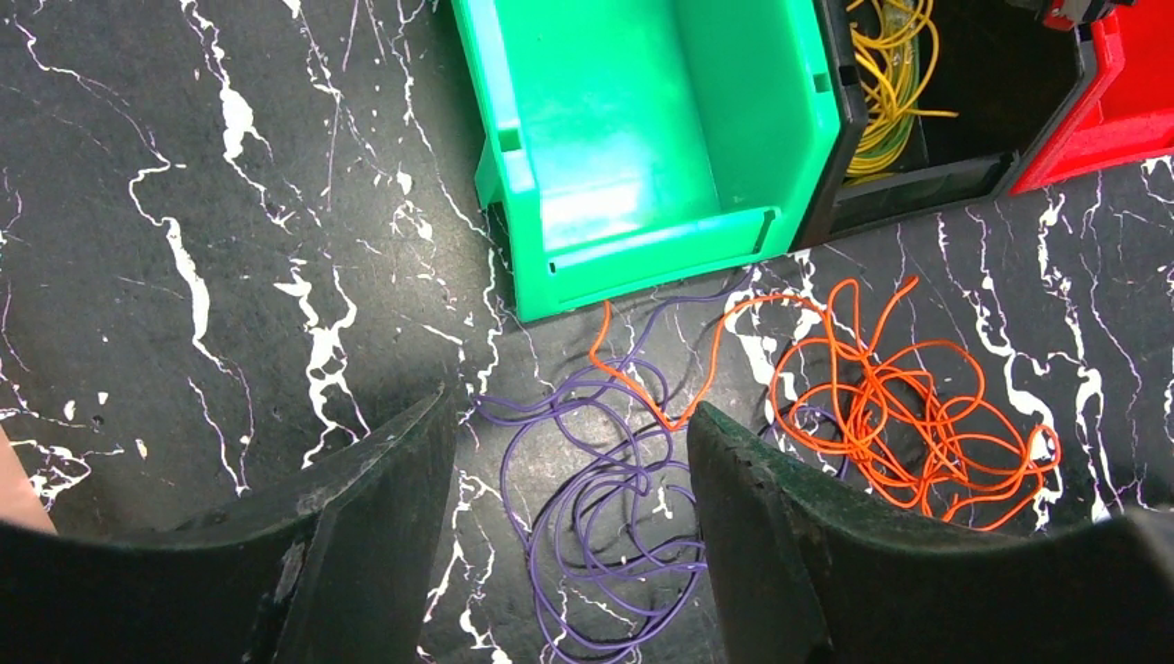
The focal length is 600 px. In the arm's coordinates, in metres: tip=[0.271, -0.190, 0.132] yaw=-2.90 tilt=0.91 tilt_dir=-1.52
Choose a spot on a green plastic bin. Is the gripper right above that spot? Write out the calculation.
Green plastic bin: at (658, 100)
Spot straight below the gripper: (507, 380)
Gap right in the picture ≈ 0.069 m
Gap up in the picture ≈ 0.128 m
Picture right, in the arm's axes = (cos(yaw), sin(yaw)) = (cos(-2.90), sin(-2.90)) = (-0.971, -0.239)
Picture up, in the arm's axes = (-sin(yaw), cos(yaw)) = (0.239, -0.971)
Move = gap right × picture right + gap up × picture up = 0.069 × (-0.971, -0.239) + 0.128 × (0.239, -0.971) = (-0.036, -0.141) m
Target = tip + move = (0.271, -0.190) + (-0.036, -0.141) = (0.235, -0.331) m
Length of the move = √((-0.036)² + (-0.141)²) = 0.146 m
Lined up (within 0.02 m)? 0.146 ≥ 0.02, so no
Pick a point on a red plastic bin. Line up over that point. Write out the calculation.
Red plastic bin: at (1115, 132)
Spot straight below the gripper: (507, 380)
Gap right in the picture ≈ 0.281 m
Gap up in the picture ≈ 0.117 m
Picture right, in the arm's axes = (cos(yaw), sin(yaw)) = (cos(-2.90), sin(-2.90)) = (-0.971, -0.239)
Picture up, in the arm's axes = (-sin(yaw), cos(yaw)) = (0.239, -0.971)
Move = gap right × picture right + gap up × picture up = 0.281 × (-0.971, -0.239) + 0.117 × (0.239, -0.971) = (-0.245, -0.181) m
Target = tip + move = (0.271, -0.190) + (-0.245, -0.181) = (0.026, -0.371) m
Length of the move = √((-0.245)² + (-0.181)²) = 0.305 m
Lined up before the move (within 0.02 m)? 0.305 ≥ 0.02, so no
